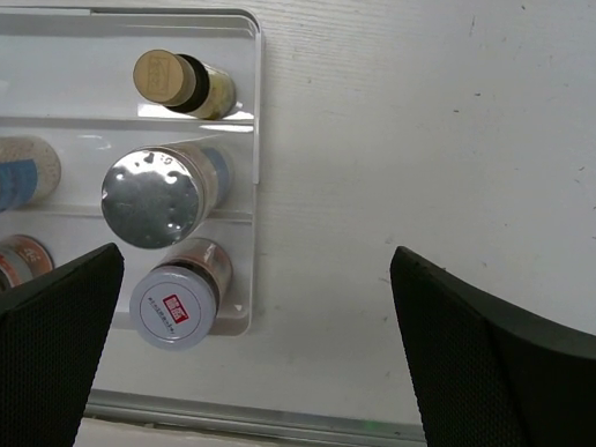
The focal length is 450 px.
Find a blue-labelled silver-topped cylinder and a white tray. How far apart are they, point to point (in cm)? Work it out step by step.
Blue-labelled silver-topped cylinder: at (159, 192), depth ≈ 25.0 cm
White tray: at (46, 72), depth ≈ 38.9 cm
Gap across the image ≈ 17.3 cm
Depth gap = 38.9 - 25.0 = 13.9 cm
Total distance = sqrt(gap across the image^2 + depth gap^2) = sqrt(17.3^2 + 13.9^2) = 22.2 cm
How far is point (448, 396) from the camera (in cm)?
10.0
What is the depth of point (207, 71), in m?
0.286
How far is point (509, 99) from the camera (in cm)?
37.8
